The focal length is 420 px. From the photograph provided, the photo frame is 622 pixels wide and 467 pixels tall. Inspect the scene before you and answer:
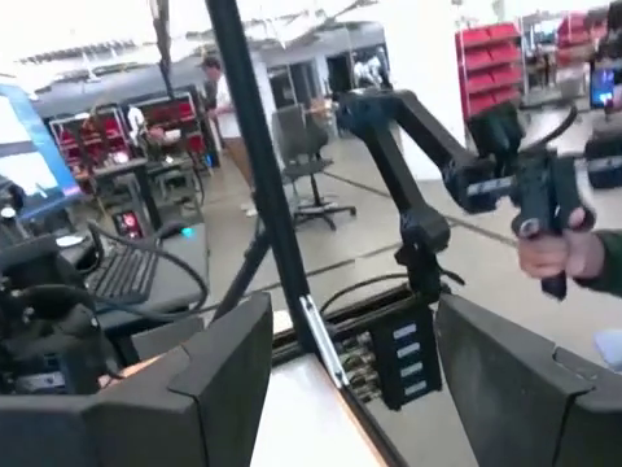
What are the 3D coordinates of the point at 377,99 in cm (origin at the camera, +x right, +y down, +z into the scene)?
(10.9, -21.9, 68.4)

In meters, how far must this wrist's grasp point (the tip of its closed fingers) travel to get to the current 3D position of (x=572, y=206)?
0.465

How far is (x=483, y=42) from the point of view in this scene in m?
4.644

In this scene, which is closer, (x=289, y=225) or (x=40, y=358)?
(x=40, y=358)

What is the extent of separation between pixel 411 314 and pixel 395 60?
426.3 cm

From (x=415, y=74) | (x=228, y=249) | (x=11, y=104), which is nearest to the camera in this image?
(x=11, y=104)

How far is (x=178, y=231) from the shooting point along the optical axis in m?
1.413

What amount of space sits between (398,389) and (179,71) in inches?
210.47

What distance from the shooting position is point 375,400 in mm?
779

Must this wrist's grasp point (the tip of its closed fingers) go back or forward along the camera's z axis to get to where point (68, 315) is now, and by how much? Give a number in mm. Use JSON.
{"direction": "forward", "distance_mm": 320}

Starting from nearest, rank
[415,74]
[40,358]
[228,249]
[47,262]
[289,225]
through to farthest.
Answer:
[40,358]
[47,262]
[289,225]
[228,249]
[415,74]

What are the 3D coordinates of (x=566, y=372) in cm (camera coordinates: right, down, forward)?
(4.0, 2.2, 6.4)

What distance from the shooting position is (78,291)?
452 millimetres

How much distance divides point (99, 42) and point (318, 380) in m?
5.627

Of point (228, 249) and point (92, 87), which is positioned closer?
point (228, 249)

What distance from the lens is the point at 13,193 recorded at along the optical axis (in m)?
0.575

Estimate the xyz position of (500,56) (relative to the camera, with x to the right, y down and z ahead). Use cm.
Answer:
(216.6, -201.8, 474.2)

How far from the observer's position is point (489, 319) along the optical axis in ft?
0.285

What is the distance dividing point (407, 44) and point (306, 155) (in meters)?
1.565

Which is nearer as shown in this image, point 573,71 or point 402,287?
point 402,287

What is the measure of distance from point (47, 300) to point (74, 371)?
0.111 meters

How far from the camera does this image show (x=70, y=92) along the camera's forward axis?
16.576ft

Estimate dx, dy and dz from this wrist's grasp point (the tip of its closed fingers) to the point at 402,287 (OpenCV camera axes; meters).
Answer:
(0.167, 0.085, 0.710)

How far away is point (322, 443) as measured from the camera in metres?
0.531

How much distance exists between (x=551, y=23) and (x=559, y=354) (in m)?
5.837

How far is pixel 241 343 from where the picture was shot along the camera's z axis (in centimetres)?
7.8

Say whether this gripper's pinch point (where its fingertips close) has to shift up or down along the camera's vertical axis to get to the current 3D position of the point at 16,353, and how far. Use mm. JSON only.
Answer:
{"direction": "down", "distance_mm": 78}
